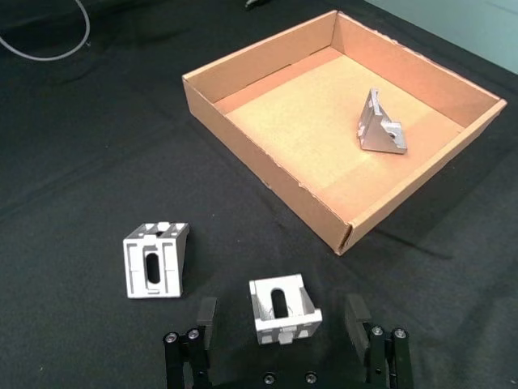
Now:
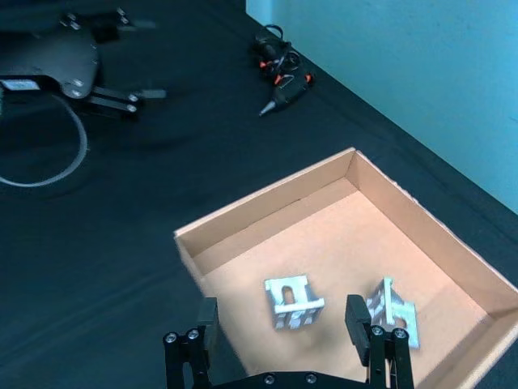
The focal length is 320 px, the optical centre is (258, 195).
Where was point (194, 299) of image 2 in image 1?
[207, 137]
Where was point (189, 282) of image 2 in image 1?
[201, 127]
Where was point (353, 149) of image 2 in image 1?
[335, 11]
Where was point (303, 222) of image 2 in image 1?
[296, 79]
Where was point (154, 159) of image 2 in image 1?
[153, 47]
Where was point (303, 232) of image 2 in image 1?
[297, 86]
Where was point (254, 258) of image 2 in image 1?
[255, 106]
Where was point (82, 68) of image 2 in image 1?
out of view
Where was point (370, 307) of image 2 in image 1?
[361, 125]
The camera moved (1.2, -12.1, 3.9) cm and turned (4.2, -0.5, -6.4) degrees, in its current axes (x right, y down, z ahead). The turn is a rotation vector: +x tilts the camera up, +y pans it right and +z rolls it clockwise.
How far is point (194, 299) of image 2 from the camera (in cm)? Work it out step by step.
Match in image 1: (207, 137)
Lens distortion: small
Without the rotation = (207, 137) rotated by (-4.2, 0.5, 6.4) degrees = (216, 156)
Shift in y = 156 - 299 = -143 px
Pixels from centre = 156 - 195 = -39 px
Depth = (focal length * move down - pixels from centre * move ahead) / shift = (320 * (-12.1) - (-39) * 3.9) / (-143) = (-3872 - (-152.1)) / (-143) = -3719.9 / (-143) = 26.0 cm
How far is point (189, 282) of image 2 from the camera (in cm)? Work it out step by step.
Match in image 1: (201, 127)
Lens distortion: small
Without the rotation = (201, 127) rotated by (-4.2, 0.5, 6.4) degrees = (211, 146)
Shift in y = 146 - 282 = -136 px
Pixels from centre = 146 - 195 = -49 px
Depth = (focal length * move down - pixels from centre * move ahead) / shift = (320 * (-12.1) - (-49) * 3.9) / (-136) = (-3872 - (-191.1)) / (-136) = -3680.9 / (-136) = 27.1 cm
